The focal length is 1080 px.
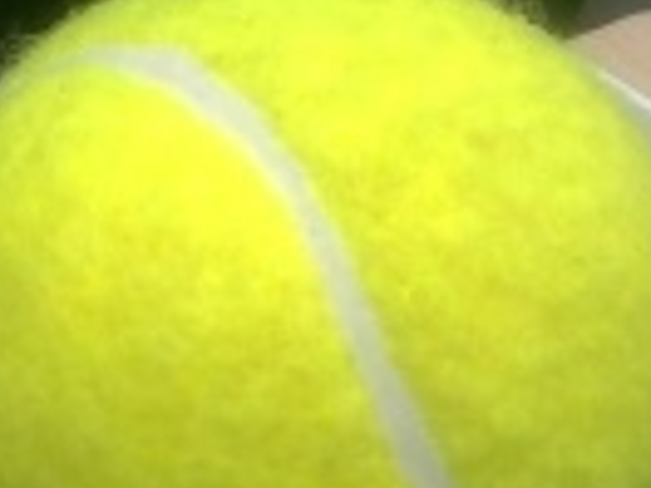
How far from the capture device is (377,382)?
0.212ft

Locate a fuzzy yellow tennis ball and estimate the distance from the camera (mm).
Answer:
(298,372), 64 mm

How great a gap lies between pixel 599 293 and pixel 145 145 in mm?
30

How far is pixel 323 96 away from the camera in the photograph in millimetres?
68

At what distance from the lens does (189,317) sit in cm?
6.3

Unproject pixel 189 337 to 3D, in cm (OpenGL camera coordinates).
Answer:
(-0.8, -0.5, -6.3)

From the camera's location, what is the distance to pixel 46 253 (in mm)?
65

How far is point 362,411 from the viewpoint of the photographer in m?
0.065

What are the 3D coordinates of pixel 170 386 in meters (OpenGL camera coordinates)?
(-0.009, -0.008, -0.063)

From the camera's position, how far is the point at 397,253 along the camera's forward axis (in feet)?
0.212

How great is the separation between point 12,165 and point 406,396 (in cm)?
2.9

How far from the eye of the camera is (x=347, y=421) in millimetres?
64

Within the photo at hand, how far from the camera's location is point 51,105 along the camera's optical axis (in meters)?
0.070
